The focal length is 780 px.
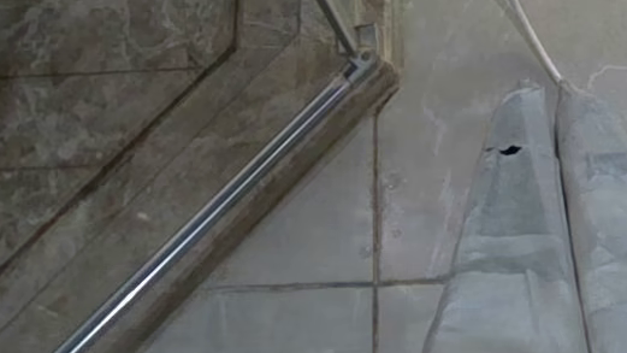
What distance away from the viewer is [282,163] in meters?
0.595

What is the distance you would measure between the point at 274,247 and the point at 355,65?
15.4 cm

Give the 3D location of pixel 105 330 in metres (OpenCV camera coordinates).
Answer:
(-0.143, 0.109, 0.594)

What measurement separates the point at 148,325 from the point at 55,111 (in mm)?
188

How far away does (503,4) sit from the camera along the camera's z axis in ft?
2.049

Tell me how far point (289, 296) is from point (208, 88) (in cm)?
17.6

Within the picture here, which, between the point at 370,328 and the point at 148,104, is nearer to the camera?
the point at 370,328

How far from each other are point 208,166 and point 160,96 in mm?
80

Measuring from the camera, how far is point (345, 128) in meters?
0.618

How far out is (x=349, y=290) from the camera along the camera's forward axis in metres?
0.597

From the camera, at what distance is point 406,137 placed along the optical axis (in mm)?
616

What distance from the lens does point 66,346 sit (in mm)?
597

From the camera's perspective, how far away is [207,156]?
61.1 centimetres

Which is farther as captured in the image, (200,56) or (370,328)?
(200,56)

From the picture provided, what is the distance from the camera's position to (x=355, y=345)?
23.08 inches

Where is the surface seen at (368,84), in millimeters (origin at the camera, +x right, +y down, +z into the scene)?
(43, -71, 599)

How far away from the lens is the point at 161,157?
2.077ft

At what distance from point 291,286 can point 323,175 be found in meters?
0.089

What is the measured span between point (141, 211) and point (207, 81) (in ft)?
0.369

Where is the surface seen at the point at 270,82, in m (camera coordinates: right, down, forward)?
(-0.031, -0.072, 0.612)

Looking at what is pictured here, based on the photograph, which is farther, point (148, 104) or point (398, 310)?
point (148, 104)
